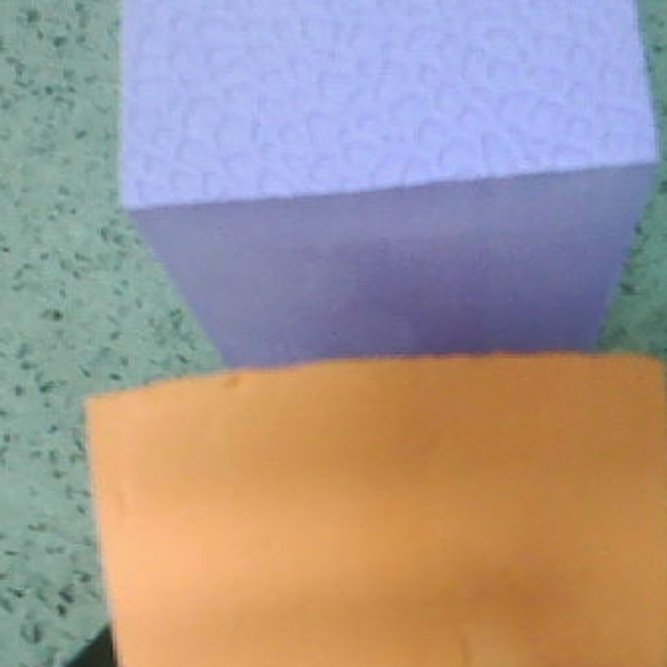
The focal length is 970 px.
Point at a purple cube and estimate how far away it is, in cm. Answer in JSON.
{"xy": [363, 177], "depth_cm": 10.8}
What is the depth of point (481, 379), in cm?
8.9
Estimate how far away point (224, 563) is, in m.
0.089
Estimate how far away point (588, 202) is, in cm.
11.4
